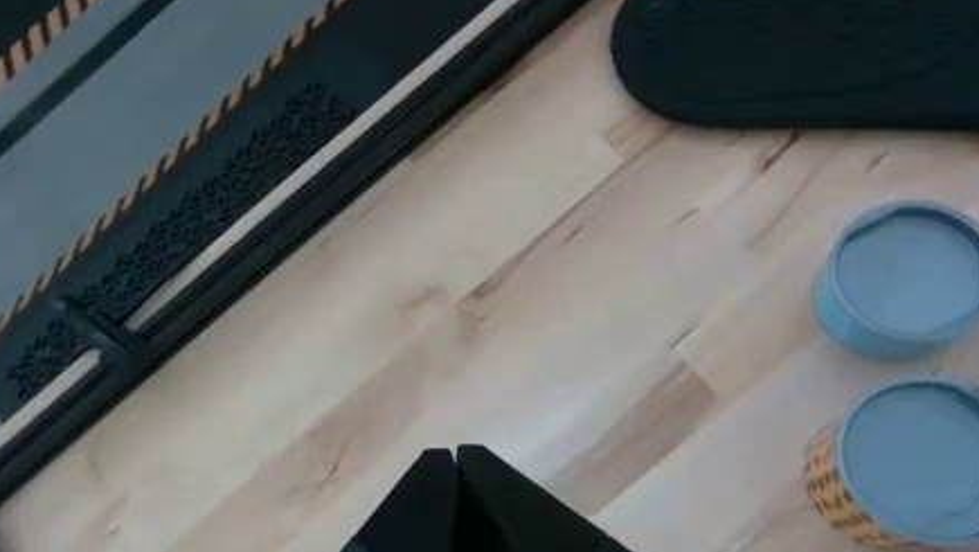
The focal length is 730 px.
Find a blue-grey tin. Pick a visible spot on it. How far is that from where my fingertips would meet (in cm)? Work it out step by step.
Where the fingertips would meet: pixel (450, 480), depth ≈ 11.0 cm
Blue-grey tin: pixel (910, 278), depth ≈ 31.9 cm
Forward = object depth - fingertip depth = 31.9 - 11.0 = 20.9 cm
Right of the fingertips ≈ 22.3 cm
Down from the fingertips ≈ -5.2 cm
Straight-line distance = √(forward² + right² + down²) = √(20.9² + 22.3² + (-5.2)²) = 31.0 cm
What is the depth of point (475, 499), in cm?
8.6
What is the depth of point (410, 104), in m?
0.437
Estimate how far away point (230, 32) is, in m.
1.758
